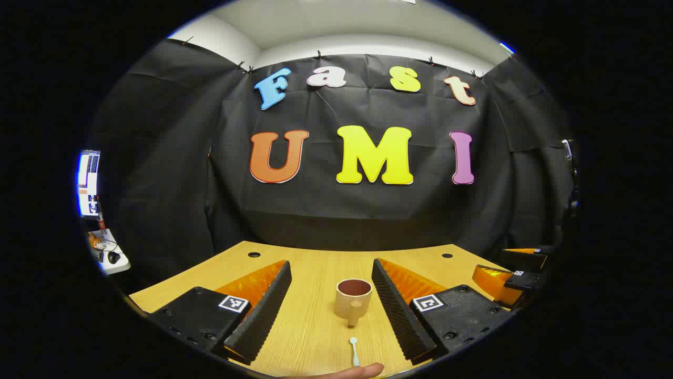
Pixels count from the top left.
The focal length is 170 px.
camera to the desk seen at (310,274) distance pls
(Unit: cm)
47.7
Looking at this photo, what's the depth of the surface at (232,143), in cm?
67.2
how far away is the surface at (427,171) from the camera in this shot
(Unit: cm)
67.7
